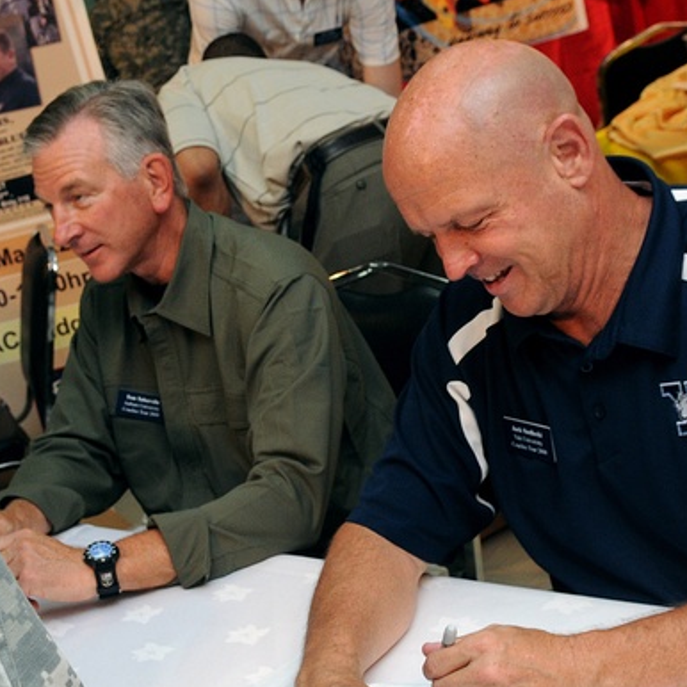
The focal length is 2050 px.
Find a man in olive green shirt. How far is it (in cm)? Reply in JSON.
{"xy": [184, 374], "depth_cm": 299.6}
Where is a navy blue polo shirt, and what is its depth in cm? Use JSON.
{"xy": [671, 417], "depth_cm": 219.8}
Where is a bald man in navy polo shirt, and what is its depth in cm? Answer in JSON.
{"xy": [611, 426], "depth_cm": 223.8}
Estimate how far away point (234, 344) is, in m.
2.924
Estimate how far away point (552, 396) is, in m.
2.282
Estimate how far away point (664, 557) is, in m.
2.269
